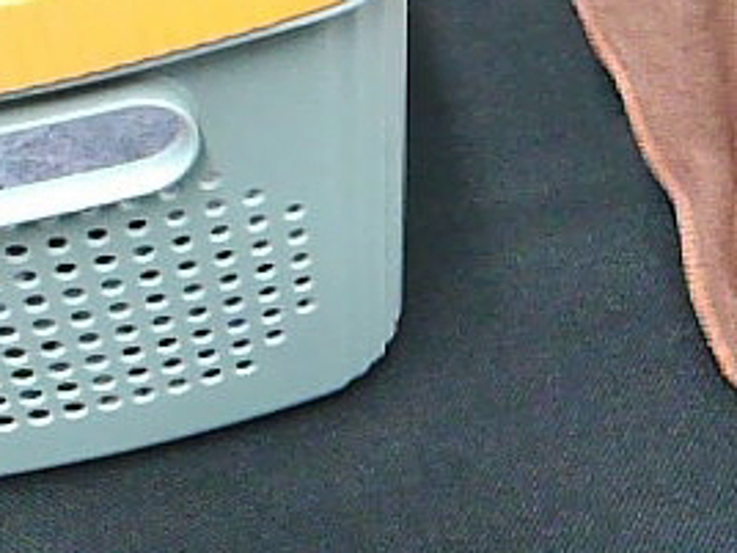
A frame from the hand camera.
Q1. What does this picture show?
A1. It shows the corner of a grey perforated plastic basket with something yellow-orange at its top, on a dark fabric surface near a piece of brownish-orange cloth.

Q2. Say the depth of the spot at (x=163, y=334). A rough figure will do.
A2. approximately 38 centimeters

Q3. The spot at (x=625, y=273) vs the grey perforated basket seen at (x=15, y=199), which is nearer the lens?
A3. the grey perforated basket seen at (x=15, y=199)

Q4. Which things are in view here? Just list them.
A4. Grey perforated basket, yellow-orange part on top, rust-brown cloth, dark fabric surface.

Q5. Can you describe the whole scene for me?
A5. A grey plastic basket with rows of small holes and a rounded handle slot sits at the left, with a yellow-orange part along its top. It rests on a dark, woven-looking surface. A rust-brown piece of cloth with a stitched-looking edge comes in from the right.

